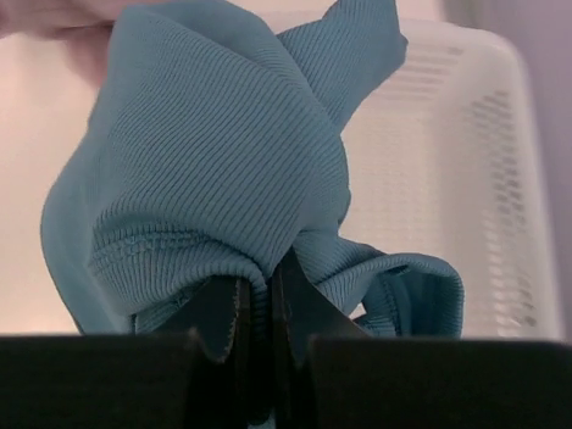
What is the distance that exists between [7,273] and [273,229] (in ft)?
1.248

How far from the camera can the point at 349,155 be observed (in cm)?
49.0

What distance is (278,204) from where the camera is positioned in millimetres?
119

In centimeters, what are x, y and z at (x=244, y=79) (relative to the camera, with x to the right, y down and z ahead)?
(-1.1, -3.7, 12.9)

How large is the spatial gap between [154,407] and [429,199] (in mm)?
481

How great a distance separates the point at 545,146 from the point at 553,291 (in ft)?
0.629

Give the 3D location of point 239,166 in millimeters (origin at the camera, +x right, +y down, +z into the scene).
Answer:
(-12, -12, 119)

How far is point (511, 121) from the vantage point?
0.401 metres

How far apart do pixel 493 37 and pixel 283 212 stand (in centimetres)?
38.4

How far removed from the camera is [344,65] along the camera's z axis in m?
0.155

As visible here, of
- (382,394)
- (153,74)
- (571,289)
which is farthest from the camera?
(571,289)

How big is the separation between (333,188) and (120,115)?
6.4cm

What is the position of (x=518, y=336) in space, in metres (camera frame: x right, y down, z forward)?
(0.185, 0.097, 0.390)

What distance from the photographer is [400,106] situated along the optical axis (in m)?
0.503

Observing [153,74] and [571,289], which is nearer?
[153,74]

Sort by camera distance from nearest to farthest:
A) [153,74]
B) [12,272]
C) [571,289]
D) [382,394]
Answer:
1. [382,394]
2. [153,74]
3. [12,272]
4. [571,289]

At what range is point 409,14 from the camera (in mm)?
539

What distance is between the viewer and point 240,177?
11.8 cm

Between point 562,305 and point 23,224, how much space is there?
53.3 cm

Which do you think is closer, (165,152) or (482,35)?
(165,152)

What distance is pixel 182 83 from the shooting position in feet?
0.427

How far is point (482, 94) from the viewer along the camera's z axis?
0.428m

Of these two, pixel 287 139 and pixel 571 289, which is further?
pixel 571 289
